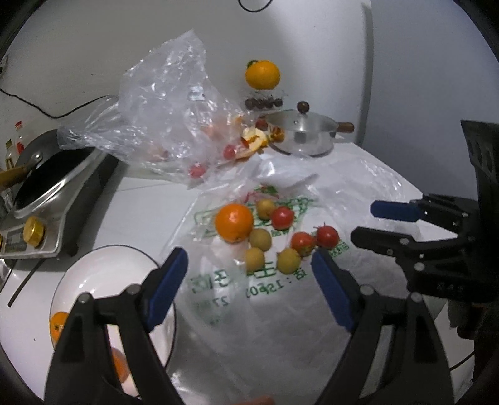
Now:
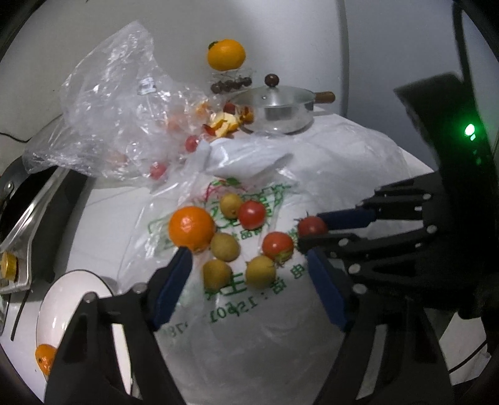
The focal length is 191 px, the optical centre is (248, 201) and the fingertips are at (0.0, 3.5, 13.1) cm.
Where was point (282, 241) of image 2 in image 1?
[307, 239]
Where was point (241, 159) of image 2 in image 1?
[281, 173]
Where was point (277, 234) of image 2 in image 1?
[303, 233]
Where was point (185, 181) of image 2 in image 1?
[235, 183]
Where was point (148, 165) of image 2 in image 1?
[188, 165]
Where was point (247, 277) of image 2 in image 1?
[277, 264]
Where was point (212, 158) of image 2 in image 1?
[260, 168]
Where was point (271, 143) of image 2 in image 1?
[304, 163]
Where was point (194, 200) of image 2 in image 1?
[237, 200]
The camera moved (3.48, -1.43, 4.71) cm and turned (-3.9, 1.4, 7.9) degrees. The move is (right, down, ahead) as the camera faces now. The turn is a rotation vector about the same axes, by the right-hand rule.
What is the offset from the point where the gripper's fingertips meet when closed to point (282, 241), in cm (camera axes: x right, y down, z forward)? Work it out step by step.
In image 1: (307, 239)
Lens distortion: small
Without the rotation = (307, 239) rotated by (3.9, -1.4, -7.9) degrees = (305, 217)
Parallax in y = 217 - 241 = -24 px
Pixels from centre = 217 - 201 = 16 px
Depth = (focal length × move down - pixels from centre × move ahead) / parallax = (191 × (-1.43) - 16 × 4.71) / (-24) = (-273.13 - 75.36) / (-24) = -348.49 / (-24) = 14.5 cm
Right of the camera ≈ 2.7 cm
Down from the camera ≈ 3.2 cm
Offset = (right, down, depth) - fingertips = (2.7, 3.2, 14.5) - (0.0, 3.5, 13.1) = (2.7, -0.3, 1.4) cm
If I closed now, would that point be between the fingertips? maybe
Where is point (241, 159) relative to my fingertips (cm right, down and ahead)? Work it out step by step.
In image 1: (281, 173)
Lens distortion: small
Without the rotation = (281, 173) rotated by (3.9, -1.4, -7.9) degrees = (272, 156)
Parallax in x = 272 - 241 = 31 px
Pixels from centre = 272 - 248 = 24 px
Depth = (focal length × move right - pixels from centre × move ahead) / parallax = (191 × 3.48 - 24 × 4.71) / 31 = (664.68 - 113.04) / 31 = 551.64 / 31 = 17.8 cm
Right of the camera = (x - centre x) × depth / focal length = (241 - 248) × 17.8 / 191 = -0.7 cm
Down from the camera = (y - centre y) × depth / focal length = (159 - 201) × 17.8 / 191 = -3.9 cm
Offset = (right, down, depth) - fingertips = (-0.7, -3.9, 17.8) - (0.0, 3.5, 13.1) = (-0.7, -7.4, 4.7) cm
If I closed now, would that point be between the fingertips? no
